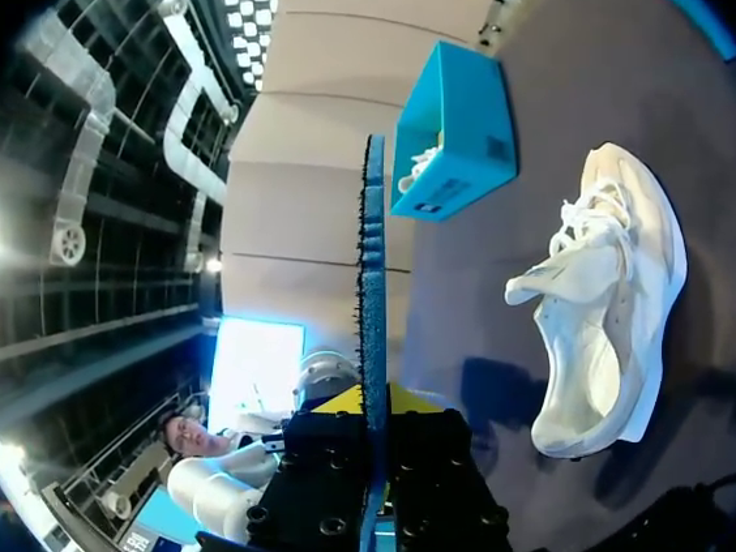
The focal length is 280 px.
**Along the camera's depth axis, how much farther is the surface at (260, 336) than the surface at (560, 306) (centimetres)? Digits only.**
164

**Taking the surface at (461, 352) as the reference, how far behind it is the surface at (351, 137) in depth (centimetres)? Digits only.**
131

**Judging by depth only, is the surface at (513, 229) nearer to the viewer than the surface at (163, 232)? Reply YES or NO.**
YES

**Tell me how far into the scene the surface at (325, 251) sits, measured from the camera. Measure in centimetres. Digits only.**
193

